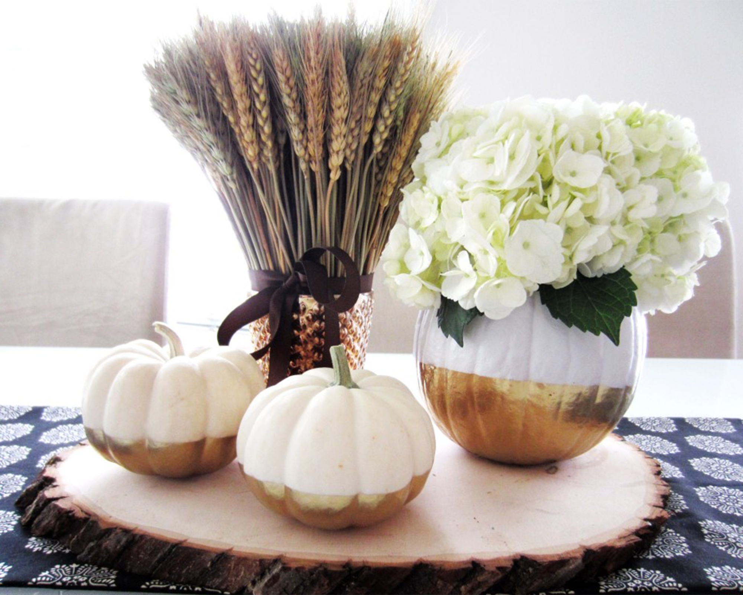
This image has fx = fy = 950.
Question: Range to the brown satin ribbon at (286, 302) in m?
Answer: About 0.771 m

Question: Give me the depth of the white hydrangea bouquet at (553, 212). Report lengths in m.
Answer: About 0.637 m

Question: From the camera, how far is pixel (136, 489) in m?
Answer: About 0.661 m

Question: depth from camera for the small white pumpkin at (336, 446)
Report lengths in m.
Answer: About 0.593 m

